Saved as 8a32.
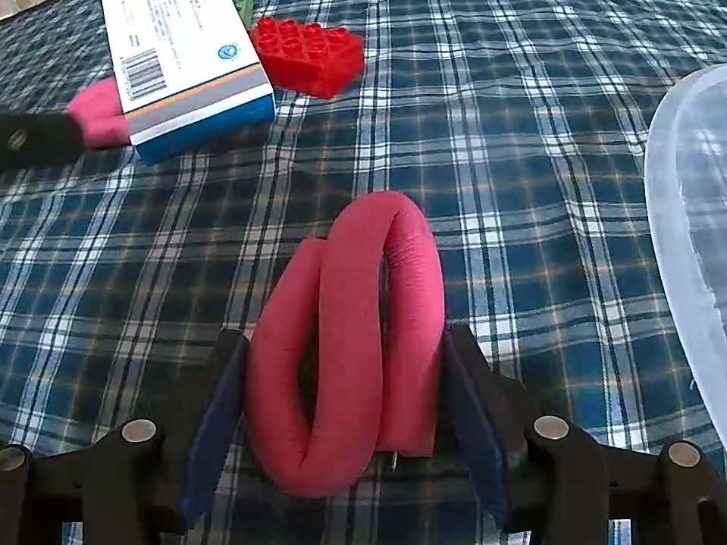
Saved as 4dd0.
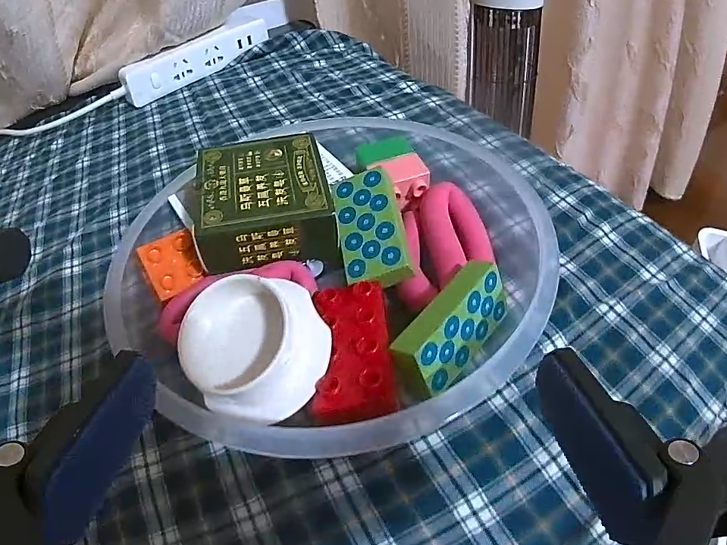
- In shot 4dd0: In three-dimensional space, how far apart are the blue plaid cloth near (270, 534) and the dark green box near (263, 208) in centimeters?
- About 14.0 centimeters
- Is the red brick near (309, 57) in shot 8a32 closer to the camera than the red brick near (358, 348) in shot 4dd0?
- No
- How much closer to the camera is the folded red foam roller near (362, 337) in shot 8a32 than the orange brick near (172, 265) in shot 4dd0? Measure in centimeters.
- 12.3 centimeters
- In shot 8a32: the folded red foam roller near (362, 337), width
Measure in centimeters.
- About 4.7 centimeters
